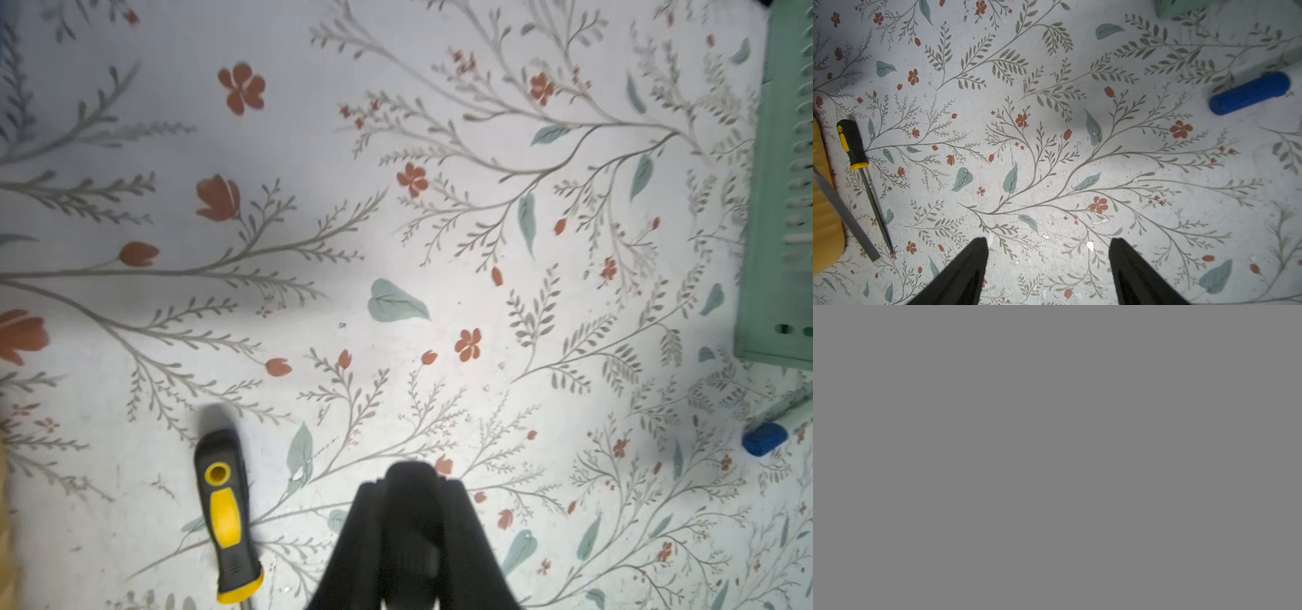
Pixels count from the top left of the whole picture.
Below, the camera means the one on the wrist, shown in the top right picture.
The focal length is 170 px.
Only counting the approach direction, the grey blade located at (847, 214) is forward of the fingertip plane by 12 centimeters.
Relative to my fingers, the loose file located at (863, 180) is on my left.
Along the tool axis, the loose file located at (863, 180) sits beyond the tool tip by 12 centimeters.
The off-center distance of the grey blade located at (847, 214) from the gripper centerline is 29 centimeters to the left.
